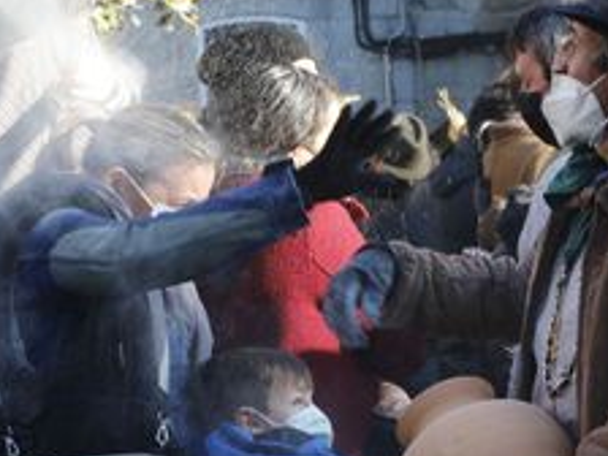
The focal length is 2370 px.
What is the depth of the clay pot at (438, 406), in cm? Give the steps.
Opposite edges: (395, 432), (488, 382)
True size ≈ 20.8 cm
Size in the image = √((488 − 395)² + (432 − 382)²) = 106 px
Distance = focal length × true size / size in the image = 2370 × 20.8 / 106 = 465.1 cm
